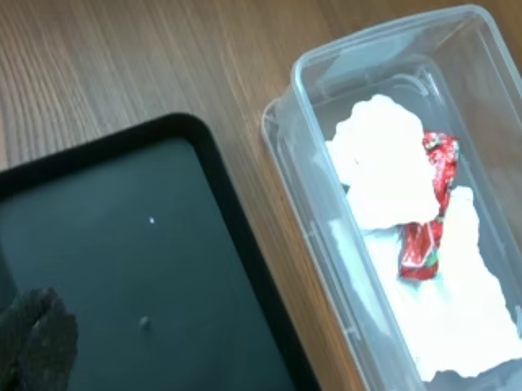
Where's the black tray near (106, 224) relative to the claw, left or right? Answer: left
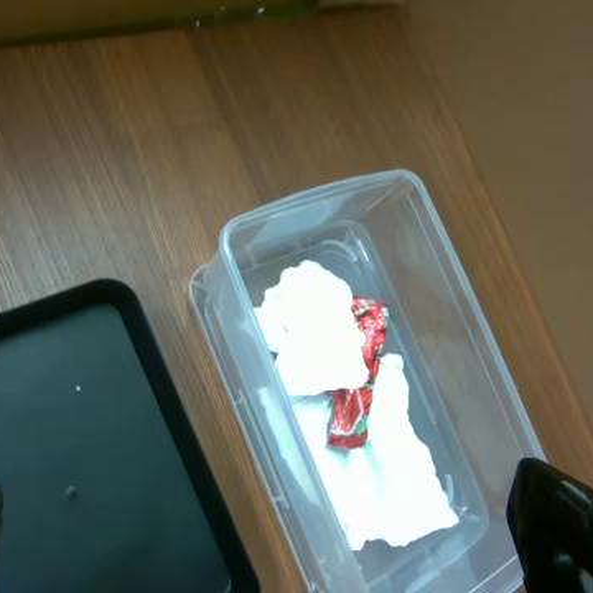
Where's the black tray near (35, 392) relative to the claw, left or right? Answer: left
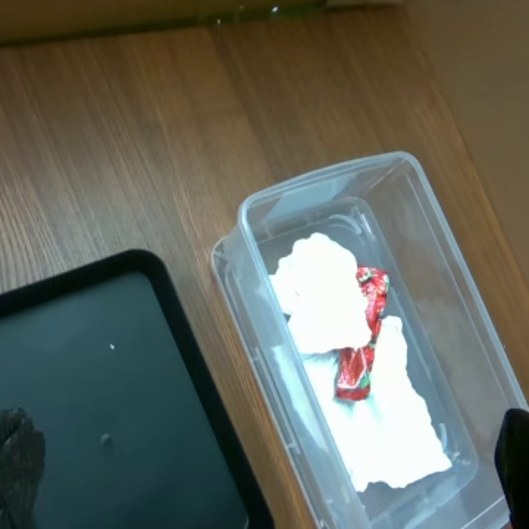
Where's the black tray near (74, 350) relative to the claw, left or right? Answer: left
